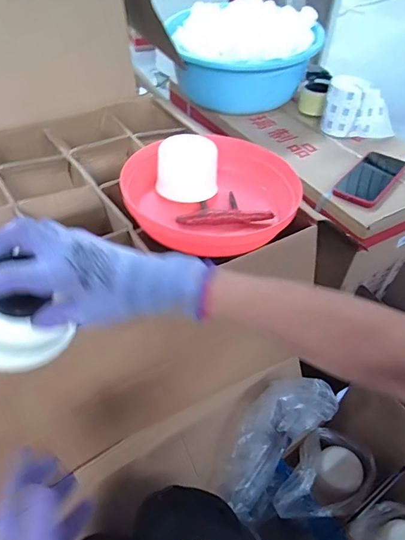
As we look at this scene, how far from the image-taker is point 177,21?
41.39 inches

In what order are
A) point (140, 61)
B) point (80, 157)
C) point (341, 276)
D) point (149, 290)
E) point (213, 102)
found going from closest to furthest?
point (149, 290) → point (80, 157) → point (341, 276) → point (213, 102) → point (140, 61)

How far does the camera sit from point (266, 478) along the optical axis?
0.699 metres

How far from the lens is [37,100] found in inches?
28.05

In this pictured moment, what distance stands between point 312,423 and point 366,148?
628 millimetres

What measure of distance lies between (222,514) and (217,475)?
0.484 feet

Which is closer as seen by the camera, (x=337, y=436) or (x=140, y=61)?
(x=337, y=436)

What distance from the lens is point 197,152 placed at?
0.561m

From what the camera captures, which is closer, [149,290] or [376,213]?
[149,290]

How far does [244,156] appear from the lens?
0.628 m

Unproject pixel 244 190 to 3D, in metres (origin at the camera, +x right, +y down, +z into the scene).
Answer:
(0.062, -0.117, 0.619)

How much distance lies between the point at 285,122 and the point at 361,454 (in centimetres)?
72.8

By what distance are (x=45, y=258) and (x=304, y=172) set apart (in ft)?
2.042

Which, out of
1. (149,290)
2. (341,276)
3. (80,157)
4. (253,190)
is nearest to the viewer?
(149,290)

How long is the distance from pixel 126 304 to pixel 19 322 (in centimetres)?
10.7

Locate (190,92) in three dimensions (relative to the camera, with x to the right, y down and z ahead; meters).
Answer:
(-0.029, -0.410, 0.976)

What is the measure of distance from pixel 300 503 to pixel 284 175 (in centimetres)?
52.3

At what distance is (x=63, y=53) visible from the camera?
719mm

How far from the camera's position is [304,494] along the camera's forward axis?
0.643 m

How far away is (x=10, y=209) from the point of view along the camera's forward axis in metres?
0.557

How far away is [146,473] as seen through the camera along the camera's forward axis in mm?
586

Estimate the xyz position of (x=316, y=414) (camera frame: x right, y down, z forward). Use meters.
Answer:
(0.183, 0.232, 0.637)

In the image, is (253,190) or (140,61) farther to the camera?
(140,61)
